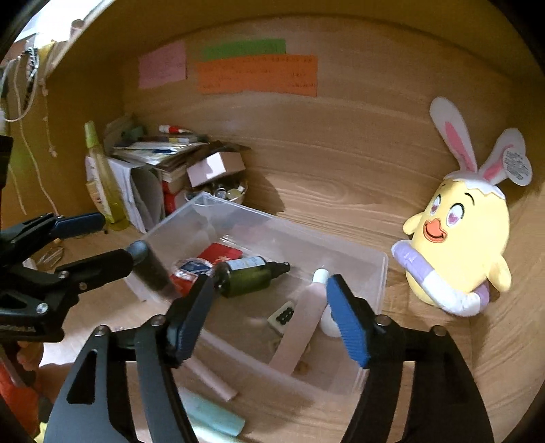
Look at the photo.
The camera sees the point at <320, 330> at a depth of 20.9 cm.
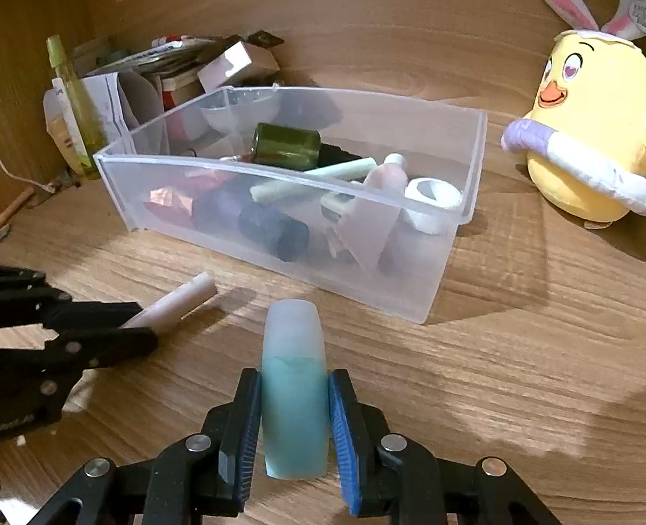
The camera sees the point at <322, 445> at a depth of 10.4 cm.
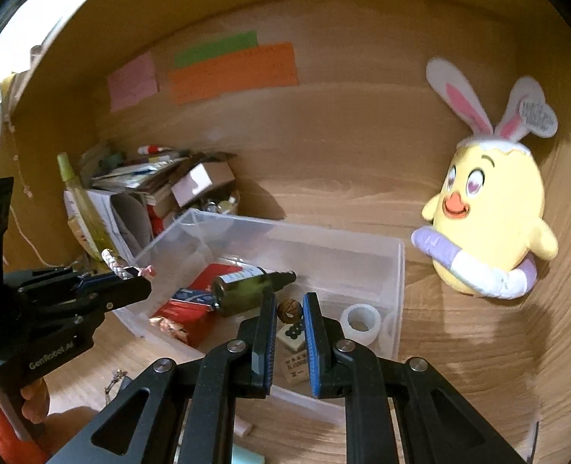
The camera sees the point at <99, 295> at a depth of 11.6 cm.
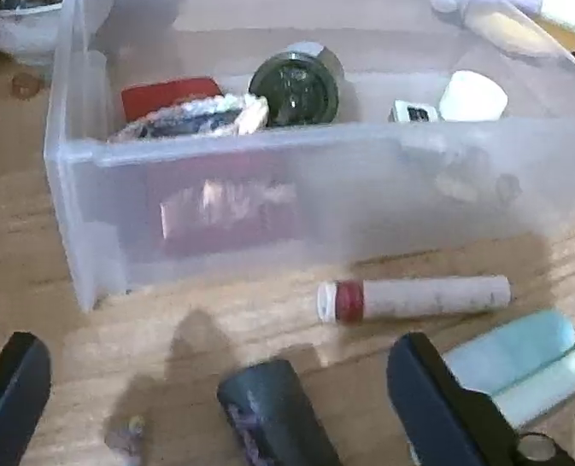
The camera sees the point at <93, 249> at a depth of 16.5 cm.
